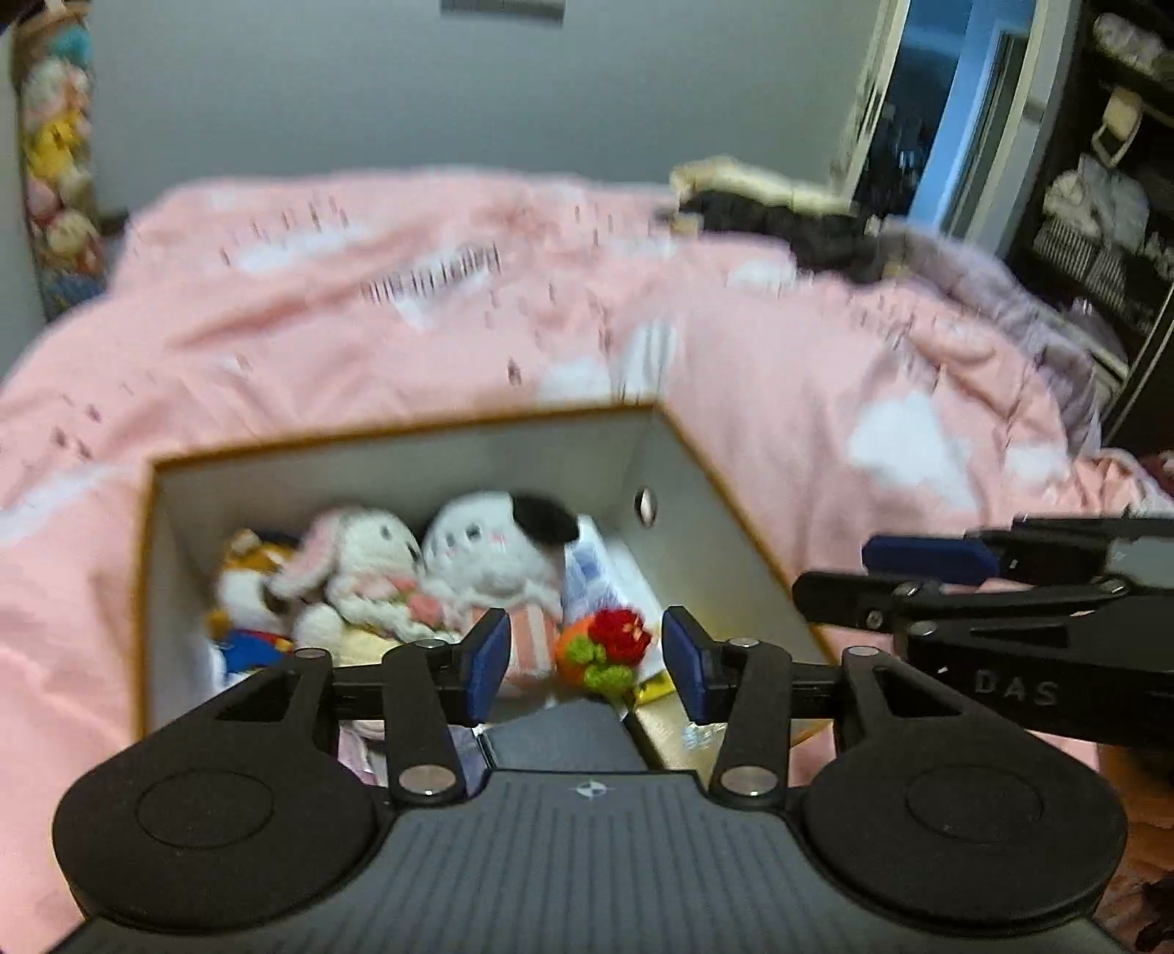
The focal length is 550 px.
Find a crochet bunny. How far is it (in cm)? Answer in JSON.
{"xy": [365, 555], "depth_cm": 24.1}
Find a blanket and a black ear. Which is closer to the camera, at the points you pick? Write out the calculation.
Blanket: at (258, 310), depth ~ 44.4 cm
Black ear: at (544, 521), depth ~ 27.2 cm
Comparison: 27.2 < 44.4
Answer: black ear
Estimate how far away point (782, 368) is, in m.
0.325
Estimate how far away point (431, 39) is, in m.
1.030
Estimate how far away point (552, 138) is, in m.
1.380
